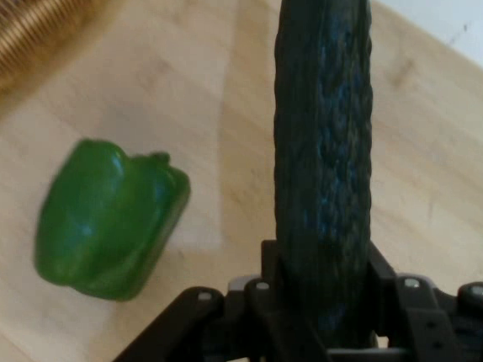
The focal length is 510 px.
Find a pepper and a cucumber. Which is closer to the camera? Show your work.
Pepper: at (105, 220), depth ≈ 25.2 cm
Cucumber: at (324, 148), depth ≈ 14.3 cm
Compare the depths: 14.3 < 25.2
Closer to the camera: cucumber
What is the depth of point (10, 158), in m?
0.313
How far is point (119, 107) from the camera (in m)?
0.320
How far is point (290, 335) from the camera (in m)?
0.107
